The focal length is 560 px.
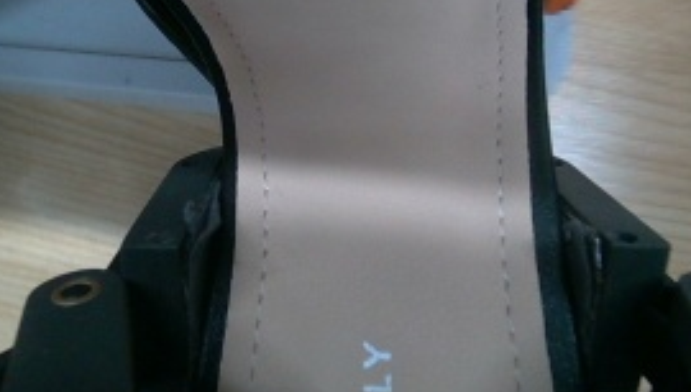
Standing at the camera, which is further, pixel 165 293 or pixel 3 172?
pixel 3 172

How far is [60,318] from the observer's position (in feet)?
0.201

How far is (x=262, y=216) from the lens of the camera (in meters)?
0.076

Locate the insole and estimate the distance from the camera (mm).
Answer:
(380, 167), 78 mm

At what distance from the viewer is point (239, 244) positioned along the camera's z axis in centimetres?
7.5

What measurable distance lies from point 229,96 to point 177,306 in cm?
3.2

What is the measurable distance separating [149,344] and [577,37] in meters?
0.127

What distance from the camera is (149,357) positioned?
0.072m

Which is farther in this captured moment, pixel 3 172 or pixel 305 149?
pixel 3 172

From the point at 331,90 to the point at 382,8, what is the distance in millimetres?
15

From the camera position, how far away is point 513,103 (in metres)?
0.080

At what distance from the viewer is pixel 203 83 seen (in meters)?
0.143

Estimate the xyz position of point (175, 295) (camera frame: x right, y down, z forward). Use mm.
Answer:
(-21, 12, 69)

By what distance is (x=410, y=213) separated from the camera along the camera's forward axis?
3.00 inches

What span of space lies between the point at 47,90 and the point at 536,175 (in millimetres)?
135

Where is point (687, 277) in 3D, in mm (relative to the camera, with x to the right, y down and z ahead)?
(41, 10, 69)

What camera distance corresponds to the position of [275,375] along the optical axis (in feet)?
0.230

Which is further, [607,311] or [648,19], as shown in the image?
[648,19]
